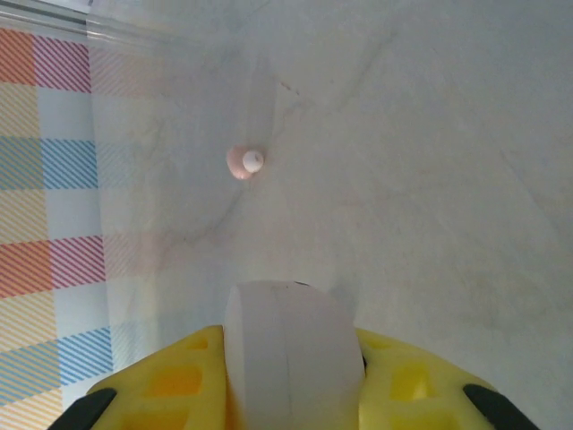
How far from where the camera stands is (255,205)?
22.4 cm

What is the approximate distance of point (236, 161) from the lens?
21.5cm

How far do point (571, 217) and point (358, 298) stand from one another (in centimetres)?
8.8

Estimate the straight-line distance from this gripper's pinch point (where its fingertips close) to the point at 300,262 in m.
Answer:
0.102

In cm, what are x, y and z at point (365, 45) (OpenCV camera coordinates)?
(3.6, -7.3, 15.0)

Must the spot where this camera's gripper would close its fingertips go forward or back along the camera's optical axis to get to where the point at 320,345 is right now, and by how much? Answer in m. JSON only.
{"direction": "back", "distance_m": 0.027}

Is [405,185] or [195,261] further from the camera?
[195,261]

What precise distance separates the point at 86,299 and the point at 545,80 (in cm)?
71.9

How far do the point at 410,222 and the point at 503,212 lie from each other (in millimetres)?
34

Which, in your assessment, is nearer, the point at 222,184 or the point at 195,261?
the point at 222,184

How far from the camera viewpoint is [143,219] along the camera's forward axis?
41.0cm

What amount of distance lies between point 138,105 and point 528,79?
0.387 metres

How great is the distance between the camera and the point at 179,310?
1.122 ft

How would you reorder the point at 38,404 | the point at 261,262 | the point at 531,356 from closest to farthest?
the point at 531,356 → the point at 261,262 → the point at 38,404

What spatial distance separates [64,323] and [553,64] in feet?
2.411

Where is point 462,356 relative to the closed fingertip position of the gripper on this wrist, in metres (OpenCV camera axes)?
(0.064, 0.016, 0.034)

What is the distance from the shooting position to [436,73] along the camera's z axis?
0.415ft

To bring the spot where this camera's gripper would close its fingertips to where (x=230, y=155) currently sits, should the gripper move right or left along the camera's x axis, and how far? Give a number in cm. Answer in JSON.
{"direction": "left", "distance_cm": 3.4}

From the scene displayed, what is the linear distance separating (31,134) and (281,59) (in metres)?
0.583

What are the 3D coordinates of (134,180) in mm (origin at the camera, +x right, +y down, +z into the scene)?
(-180, -44, 428)

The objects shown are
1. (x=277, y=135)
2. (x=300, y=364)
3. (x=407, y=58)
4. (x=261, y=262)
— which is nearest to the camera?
(x=300, y=364)

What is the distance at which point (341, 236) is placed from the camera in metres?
0.169

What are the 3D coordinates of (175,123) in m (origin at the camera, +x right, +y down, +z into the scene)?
(-0.097, -0.084, 0.317)

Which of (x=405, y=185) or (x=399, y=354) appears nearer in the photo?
(x=399, y=354)

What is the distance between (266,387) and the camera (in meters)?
0.059

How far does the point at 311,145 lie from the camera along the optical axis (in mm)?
181

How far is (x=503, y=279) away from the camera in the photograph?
0.114 m
